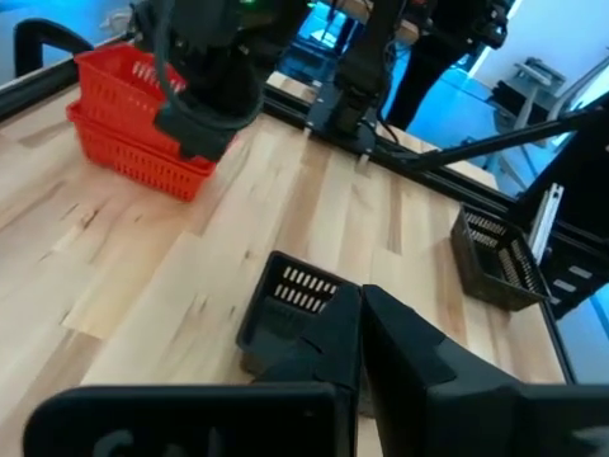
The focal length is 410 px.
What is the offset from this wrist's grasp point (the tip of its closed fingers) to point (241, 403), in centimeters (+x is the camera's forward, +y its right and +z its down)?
(-7.3, -2.0, -0.5)

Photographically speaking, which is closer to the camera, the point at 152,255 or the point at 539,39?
the point at 152,255

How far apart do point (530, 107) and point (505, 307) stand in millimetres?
3014

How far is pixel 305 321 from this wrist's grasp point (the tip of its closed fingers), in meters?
0.323

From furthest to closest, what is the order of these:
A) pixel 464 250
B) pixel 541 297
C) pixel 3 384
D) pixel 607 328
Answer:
pixel 607 328 > pixel 464 250 > pixel 541 297 > pixel 3 384

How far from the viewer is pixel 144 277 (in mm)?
393

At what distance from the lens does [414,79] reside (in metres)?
2.149

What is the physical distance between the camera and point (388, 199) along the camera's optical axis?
26.15 inches

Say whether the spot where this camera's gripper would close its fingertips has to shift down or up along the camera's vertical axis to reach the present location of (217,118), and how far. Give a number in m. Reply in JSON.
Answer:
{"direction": "up", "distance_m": 0.106}

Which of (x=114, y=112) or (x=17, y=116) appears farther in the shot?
(x=17, y=116)

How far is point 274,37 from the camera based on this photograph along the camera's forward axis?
0.316m

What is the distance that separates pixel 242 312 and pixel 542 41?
440.4 centimetres

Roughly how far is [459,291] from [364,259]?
0.147 meters

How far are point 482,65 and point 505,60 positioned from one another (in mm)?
227

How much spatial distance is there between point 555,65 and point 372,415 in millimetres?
4390

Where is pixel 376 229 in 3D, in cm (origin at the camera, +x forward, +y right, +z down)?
(59.2, 10.4, 0.1)

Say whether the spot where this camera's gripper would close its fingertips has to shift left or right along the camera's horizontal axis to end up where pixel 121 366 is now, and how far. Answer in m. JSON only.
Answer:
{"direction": "left", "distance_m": 0.160}

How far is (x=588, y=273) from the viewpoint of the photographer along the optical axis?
0.798 m

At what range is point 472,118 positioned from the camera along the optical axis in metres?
3.542

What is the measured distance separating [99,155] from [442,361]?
480 mm

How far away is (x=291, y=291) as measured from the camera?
1.371 ft

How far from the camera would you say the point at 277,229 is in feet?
1.681

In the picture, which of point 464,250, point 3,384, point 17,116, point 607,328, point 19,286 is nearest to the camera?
point 3,384

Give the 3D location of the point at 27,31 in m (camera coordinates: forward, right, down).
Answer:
(0.563, -0.371, -0.264)

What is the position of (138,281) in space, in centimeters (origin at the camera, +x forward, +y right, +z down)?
(38.8, -15.4, 4.9)

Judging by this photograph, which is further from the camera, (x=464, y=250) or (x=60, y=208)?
(x=464, y=250)

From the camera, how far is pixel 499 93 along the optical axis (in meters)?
3.322
